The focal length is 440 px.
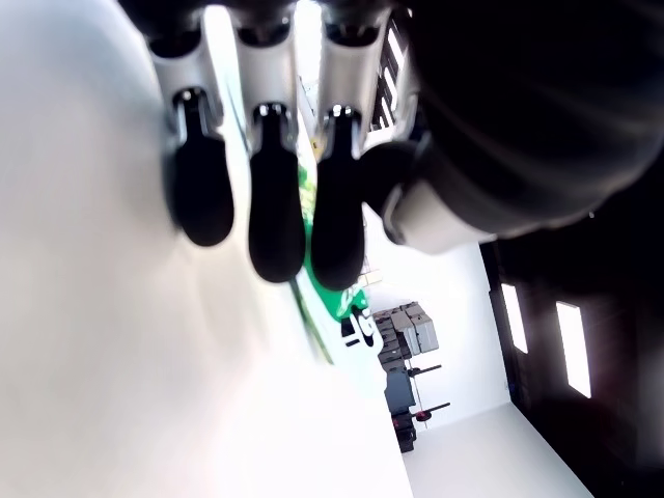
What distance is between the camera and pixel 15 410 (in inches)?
1.51

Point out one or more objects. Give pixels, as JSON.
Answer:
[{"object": "tube", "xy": [348, 312]}]
